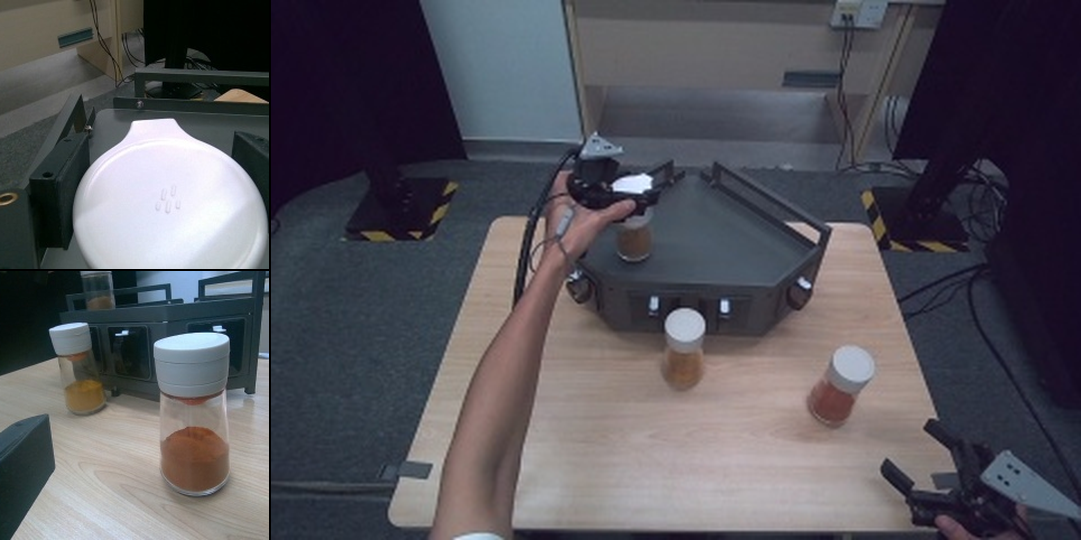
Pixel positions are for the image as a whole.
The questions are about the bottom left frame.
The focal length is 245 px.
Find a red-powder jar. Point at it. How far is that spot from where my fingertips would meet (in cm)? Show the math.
Where the fingertips would meet: pixel (167, 420), depth ≈ 11.2 cm
Red-powder jar: pixel (194, 414), depth ≈ 20.6 cm
Ahead = object depth - fingertip depth = 20.6 - 11.2 = 9.4 cm
Right of the fingertips ≈ 3.0 cm
Down from the fingertips ≈ 0.1 cm
Total distance = sqrt(ahead^2 + right^2 + down^2) = sqrt(9.4^2 + 3.0^2 + 0.1^2) = 9.9 cm
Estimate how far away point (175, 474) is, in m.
0.238
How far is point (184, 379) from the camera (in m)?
0.189
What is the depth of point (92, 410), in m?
0.434
